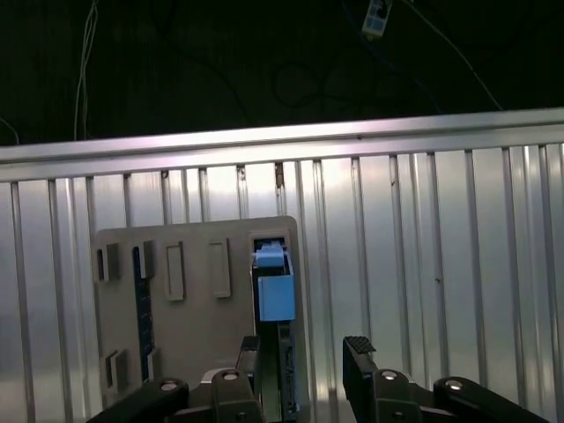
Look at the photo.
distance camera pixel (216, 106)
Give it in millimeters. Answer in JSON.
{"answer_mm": 1196}
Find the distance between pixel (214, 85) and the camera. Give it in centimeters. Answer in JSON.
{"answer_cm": 120}
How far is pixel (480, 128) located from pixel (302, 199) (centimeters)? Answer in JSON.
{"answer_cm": 20}
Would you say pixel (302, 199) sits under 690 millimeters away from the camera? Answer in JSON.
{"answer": true}
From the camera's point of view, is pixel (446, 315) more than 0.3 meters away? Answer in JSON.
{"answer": true}
